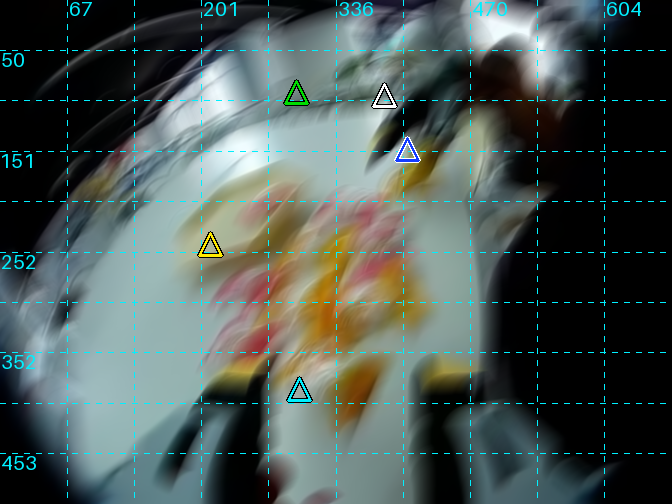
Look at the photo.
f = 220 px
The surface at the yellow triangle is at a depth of 27.6 cm.
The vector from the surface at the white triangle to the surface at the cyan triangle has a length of 295.0 cm.
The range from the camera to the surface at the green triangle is 305.9 cm.
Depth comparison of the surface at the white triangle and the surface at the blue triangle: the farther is the surface at the white triangle.
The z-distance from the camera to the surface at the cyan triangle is 13.7 cm.
